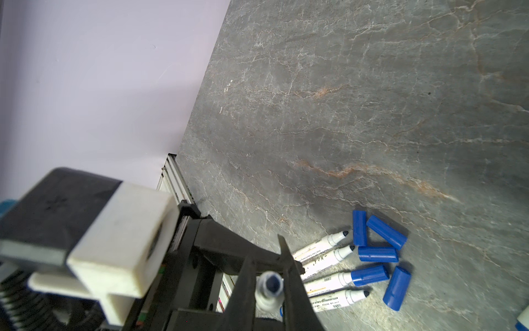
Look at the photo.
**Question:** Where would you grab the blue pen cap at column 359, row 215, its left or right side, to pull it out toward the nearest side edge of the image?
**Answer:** right

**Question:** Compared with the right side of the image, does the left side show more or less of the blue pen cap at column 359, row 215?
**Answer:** less

